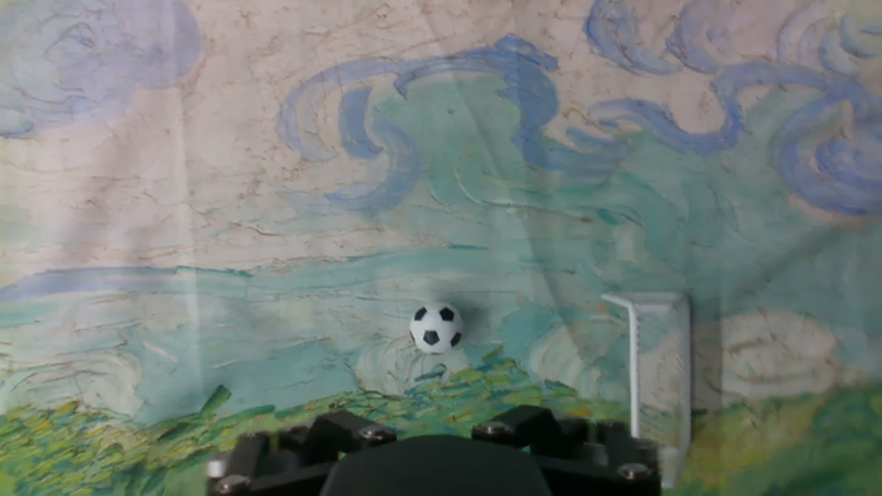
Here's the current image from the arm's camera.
- If you ran np.fliplr on the photo, which side would the goal appear on, right or left?
= left
- Reading the image from its left edge, does the soccer ball come later than the goal?
= no
